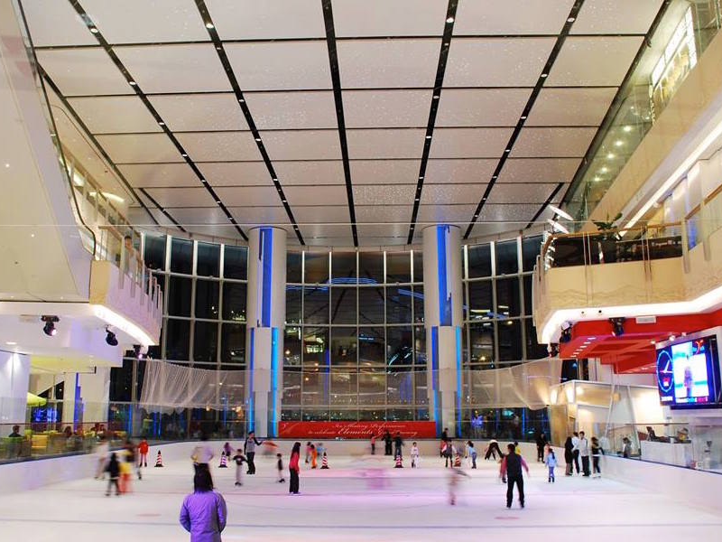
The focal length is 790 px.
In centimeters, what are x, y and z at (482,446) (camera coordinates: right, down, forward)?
(493, 712, 3192)

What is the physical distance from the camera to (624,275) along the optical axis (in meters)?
17.1

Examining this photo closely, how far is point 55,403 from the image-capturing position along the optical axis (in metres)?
25.5

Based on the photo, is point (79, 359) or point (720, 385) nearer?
point (720, 385)

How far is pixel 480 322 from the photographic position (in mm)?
37895

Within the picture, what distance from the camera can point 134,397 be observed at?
35246mm

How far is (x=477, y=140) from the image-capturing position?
2270cm

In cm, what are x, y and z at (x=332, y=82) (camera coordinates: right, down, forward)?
(-67, -447, 1865)

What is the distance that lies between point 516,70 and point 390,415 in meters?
18.2

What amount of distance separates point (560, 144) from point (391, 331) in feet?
58.7

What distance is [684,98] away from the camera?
15459 millimetres

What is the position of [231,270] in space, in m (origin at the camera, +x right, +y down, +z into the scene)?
(-6.37, -0.02, 38.67)

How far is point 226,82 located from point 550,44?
7.43 m

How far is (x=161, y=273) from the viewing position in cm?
3644

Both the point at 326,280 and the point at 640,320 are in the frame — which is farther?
the point at 326,280

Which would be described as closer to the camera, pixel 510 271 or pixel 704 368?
pixel 704 368

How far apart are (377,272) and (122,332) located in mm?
18899

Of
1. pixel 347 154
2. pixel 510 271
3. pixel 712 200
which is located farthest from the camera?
pixel 510 271

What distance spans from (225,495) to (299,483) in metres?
2.18

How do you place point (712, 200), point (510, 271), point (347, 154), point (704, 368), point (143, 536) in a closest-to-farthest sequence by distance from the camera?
point (143, 536) < point (712, 200) < point (704, 368) < point (347, 154) < point (510, 271)

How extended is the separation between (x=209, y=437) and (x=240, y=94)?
17.8 m

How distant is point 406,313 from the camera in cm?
3913

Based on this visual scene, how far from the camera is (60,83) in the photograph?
18.5 metres
